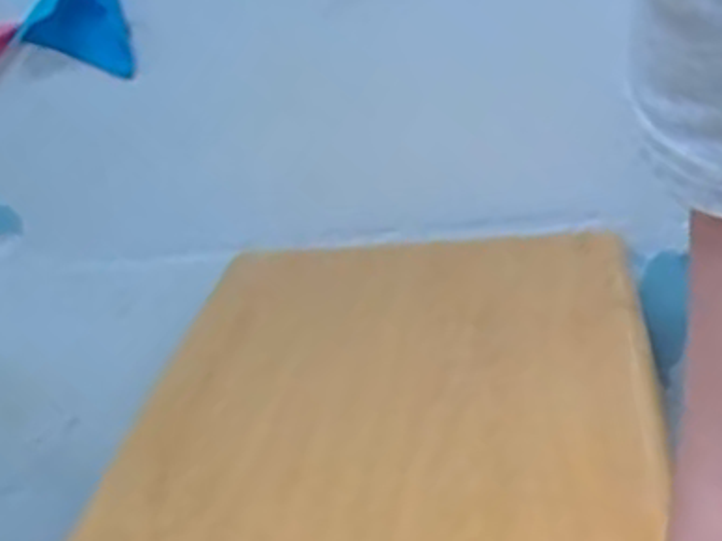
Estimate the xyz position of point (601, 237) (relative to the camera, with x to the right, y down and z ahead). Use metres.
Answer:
(0.255, -0.035, 1.142)

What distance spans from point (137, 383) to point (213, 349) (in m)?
0.569

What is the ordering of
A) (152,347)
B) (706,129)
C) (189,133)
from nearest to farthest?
(706,129), (189,133), (152,347)

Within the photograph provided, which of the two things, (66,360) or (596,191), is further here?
(66,360)

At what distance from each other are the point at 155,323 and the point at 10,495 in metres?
0.307

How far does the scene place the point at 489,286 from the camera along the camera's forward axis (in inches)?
41.44

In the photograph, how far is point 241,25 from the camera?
4.034 feet

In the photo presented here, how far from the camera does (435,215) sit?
1299 millimetres

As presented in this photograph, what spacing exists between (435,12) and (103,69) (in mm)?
405

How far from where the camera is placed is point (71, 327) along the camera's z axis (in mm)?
1428

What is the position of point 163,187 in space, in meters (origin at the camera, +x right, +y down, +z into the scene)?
(-0.251, -0.106, 1.368)

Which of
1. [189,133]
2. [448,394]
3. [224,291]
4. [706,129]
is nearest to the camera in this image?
[706,129]

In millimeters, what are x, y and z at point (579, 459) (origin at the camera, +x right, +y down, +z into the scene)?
(152, 132, 750)

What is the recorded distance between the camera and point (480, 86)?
122.3 cm

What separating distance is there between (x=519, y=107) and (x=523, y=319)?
0.339 meters

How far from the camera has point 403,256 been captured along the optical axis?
116.4 centimetres

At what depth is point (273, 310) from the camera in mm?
1051

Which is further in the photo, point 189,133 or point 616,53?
point 189,133

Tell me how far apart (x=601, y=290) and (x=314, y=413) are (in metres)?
0.309

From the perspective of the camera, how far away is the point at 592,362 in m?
0.886

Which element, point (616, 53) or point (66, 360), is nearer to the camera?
point (616, 53)

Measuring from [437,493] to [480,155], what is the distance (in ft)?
1.939

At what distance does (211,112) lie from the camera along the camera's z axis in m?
1.319
